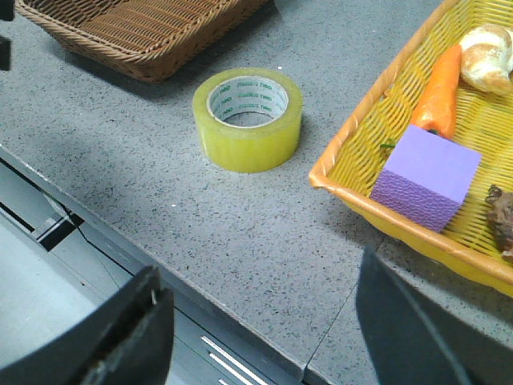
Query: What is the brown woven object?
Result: A wicker basket
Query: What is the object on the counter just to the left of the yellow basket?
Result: It is a roll of clear yellowish packing tape.
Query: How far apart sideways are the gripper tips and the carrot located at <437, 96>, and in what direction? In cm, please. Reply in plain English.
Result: 17.4 centimeters to the right, more or less.
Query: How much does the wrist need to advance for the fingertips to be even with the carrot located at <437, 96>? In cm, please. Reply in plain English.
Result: 29.7 centimeters.
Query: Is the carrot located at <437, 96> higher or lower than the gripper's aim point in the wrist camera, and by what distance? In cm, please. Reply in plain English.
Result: You need 1.4 centimeters up.
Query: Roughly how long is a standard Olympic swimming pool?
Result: 50 metres
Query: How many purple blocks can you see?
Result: There is one purple block.
